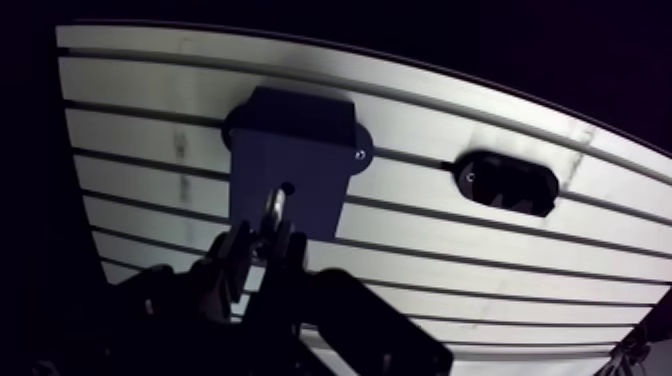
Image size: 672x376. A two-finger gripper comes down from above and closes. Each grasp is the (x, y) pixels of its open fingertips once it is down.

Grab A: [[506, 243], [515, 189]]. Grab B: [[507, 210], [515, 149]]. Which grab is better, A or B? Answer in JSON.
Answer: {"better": "B", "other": "finger_hits_object"}

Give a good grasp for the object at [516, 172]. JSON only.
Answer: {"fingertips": [[512, 216], [528, 144]]}

